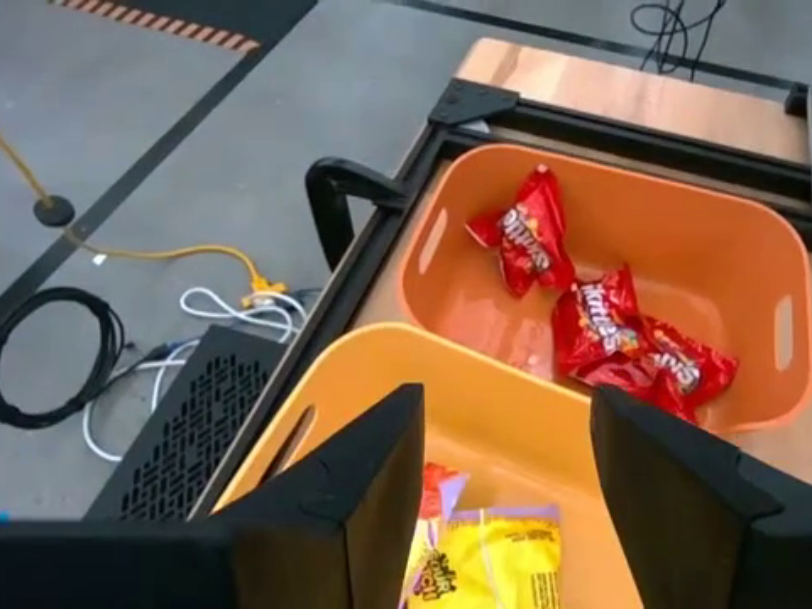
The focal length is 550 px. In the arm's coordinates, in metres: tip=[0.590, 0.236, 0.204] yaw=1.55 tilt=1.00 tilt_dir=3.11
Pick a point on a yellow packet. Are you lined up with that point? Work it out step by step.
Yellow packet: pixel (489, 569)
Where the gripper would land if lowered vertically: (489, 584)
Error right in the image ≈ 0.001 m
Error up in the image ≈ 0.006 m
Image right, in the arm's axes = (cos(yaw), sin(yaw)) = (cos(1.55), sin(1.55)) = (0.021, 1.000)
Image up, in the arm's axes = (-sin(yaw), cos(yaw)) = (-1.000, 0.021)
Move = error right × image right + error up × image up = 0.001 × (0.021, 1.000) + 0.006 × (-1.000, 0.021) = (-0.006, 0.001) m
Target = tip + move = (0.590, 0.236) + (-0.006, 0.001) = (0.584, 0.237) m
Length of the move = √((-0.006)² + 0.001²) = 0.006 m
Lined up (within 0.02 m)? 0.006 < 0.02, so yes
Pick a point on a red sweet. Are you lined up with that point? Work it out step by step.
Red sweet: pixel (523, 229)
Where the gripper would land if lowered vertically: (489, 584)
Error right in the image ≈ 0.024 m
Error up in the image ≈ 0.194 m
Image right, in the arm's axes = (cos(yaw), sin(yaw)) = (cos(1.55), sin(1.55)) = (0.021, 1.000)
Image up, in the arm's axes = (-sin(yaw), cos(yaw)) = (-1.000, 0.021)
Move = error right × image right + error up × image up = 0.024 × (0.021, 1.000) + 0.194 × (-1.000, 0.021) = (-0.193, 0.028) m
Target = tip + move = (0.590, 0.236) + (-0.193, 0.028) = (0.397, 0.264) m
Length of the move = √((-0.193)² + 0.028²) = 0.195 m
Lined up (within 0.02 m)? 0.195 ≥ 0.02, so no
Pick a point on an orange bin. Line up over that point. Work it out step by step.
Orange bin: pixel (711, 251)
Where the gripper would land if lowered vertically: (489, 584)
Error right in the image ≈ 0.142 m
Error up in the image ≈ 0.186 m
Image right, in the arm's axes = (cos(yaw), sin(yaw)) = (cos(1.55), sin(1.55)) = (0.021, 1.000)
Image up, in the arm's axes = (-sin(yaw), cos(yaw)) = (-1.000, 0.021)
Move = error right × image right + error up × image up = 0.142 × (0.021, 1.000) + 0.186 × (-1.000, 0.021) = (-0.183, 0.146) m
Target = tip + move = (0.590, 0.236) + (-0.183, 0.146) = (0.407, 0.382) m
Length of the move = √((-0.183)² + 0.146²) = 0.234 m
Lined up before moving (within 0.02 m)? 0.234 ≥ 0.02, so no
